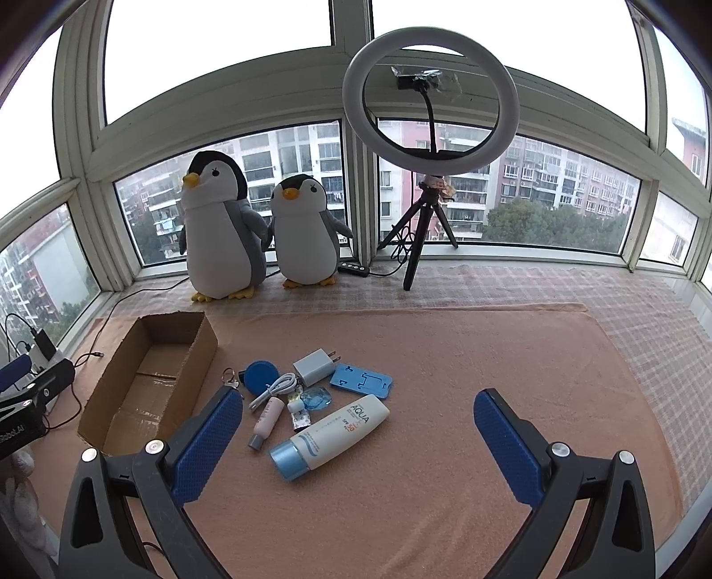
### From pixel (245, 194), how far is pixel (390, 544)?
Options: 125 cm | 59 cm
59 cm

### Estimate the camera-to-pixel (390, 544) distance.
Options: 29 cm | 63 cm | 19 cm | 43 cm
19 cm

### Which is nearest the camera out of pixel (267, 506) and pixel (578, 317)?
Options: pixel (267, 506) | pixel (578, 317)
pixel (267, 506)

